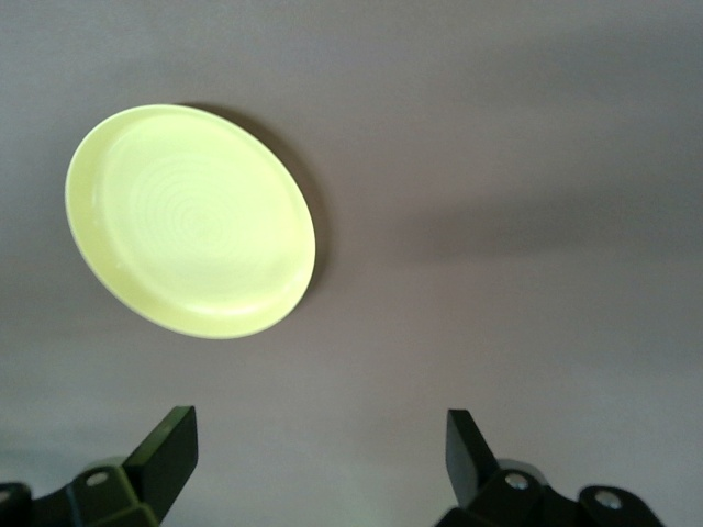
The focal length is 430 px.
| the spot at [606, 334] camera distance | 13.4 inches. |
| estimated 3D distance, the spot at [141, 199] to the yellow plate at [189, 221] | 1.5 inches. |
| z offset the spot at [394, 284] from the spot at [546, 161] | 2.3 inches. |
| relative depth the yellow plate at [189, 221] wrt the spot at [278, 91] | 2.0 inches. |
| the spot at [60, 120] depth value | 11.7 inches. |
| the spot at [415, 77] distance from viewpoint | 10.3 inches. |
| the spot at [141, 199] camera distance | 12.5 inches. |
